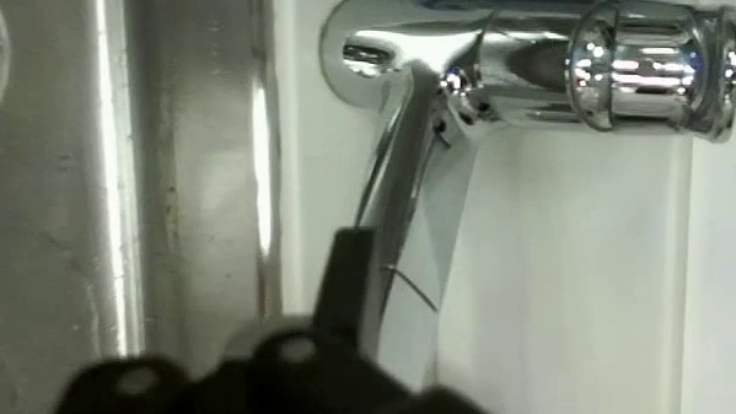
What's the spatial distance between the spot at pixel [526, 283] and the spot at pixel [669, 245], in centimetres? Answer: They're about 8.6 centimetres apart.
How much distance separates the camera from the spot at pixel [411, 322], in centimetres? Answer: Maybe 34.2 centimetres.
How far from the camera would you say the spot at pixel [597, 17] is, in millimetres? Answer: 347 millimetres, roughly.
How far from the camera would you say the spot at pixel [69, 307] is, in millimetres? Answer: The depth is 533 millimetres.
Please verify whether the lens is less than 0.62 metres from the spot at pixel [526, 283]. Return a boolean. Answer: true
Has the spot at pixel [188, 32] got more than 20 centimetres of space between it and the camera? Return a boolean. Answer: true
